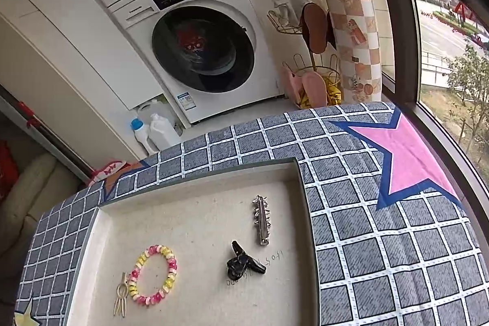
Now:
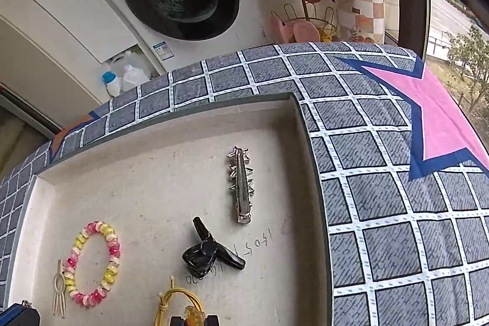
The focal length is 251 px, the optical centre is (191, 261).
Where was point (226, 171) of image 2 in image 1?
[251, 212]
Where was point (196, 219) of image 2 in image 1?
[234, 242]
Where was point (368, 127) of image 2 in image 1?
[348, 176]
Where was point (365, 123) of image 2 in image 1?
[347, 173]
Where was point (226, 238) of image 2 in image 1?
[253, 254]
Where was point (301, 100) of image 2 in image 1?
[302, 160]
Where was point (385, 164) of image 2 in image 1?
[359, 201]
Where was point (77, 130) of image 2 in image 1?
[130, 175]
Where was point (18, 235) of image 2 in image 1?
[82, 255]
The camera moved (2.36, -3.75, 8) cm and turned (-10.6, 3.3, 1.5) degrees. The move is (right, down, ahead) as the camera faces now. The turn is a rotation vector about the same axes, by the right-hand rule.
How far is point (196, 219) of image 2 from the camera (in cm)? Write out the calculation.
Match in image 1: (234, 242)
Lens distortion: small
Without the rotation = (234, 242) rotated by (10.6, -3.3, -1.5) degrees = (219, 193)
Shift in y = 193 - 219 = -26 px
Pixels from centre = 193 - 261 = -68 px
Depth = (focal length * move down - pixels from centre * move ahead) / shift = (251 * (-3.75) - (-68) * 8) / (-26) = (-941.25 - (-544)) / (-26) = -397.25 / (-26) = 15.3 cm
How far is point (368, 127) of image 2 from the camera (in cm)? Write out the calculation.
Match in image 1: (348, 176)
Lens distortion: too large to triangulate
Depth by eye: about 13.7 cm
